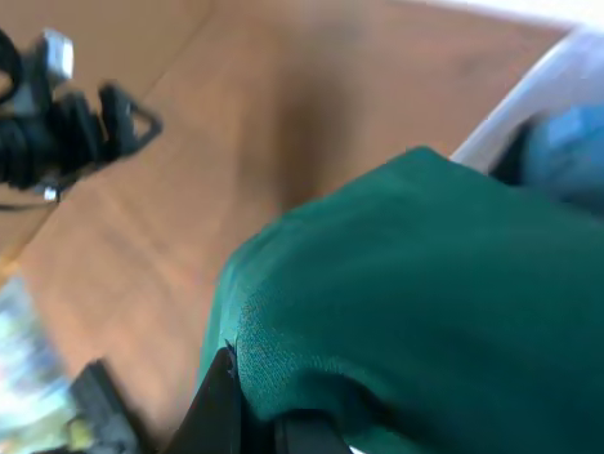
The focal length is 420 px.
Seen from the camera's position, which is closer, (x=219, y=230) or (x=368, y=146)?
(x=368, y=146)

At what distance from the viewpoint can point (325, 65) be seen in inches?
25.77

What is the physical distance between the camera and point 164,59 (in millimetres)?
807

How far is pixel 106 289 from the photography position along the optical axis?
26.08 inches

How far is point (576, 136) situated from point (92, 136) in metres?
0.385

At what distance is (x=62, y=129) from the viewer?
33.3 centimetres

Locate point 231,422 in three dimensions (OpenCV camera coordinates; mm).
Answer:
(-11, 29, 62)

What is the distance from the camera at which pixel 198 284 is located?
1.948 feet

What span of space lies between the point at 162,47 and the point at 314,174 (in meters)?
0.452

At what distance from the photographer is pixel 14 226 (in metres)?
0.766

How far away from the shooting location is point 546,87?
1.242 ft

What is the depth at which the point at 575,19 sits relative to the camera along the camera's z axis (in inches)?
20.76

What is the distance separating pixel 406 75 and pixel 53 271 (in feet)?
2.255

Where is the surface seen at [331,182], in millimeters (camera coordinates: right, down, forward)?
(38, -60, 571)

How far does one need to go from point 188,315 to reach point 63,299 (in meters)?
0.283

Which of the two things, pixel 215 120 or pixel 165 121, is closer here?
pixel 215 120

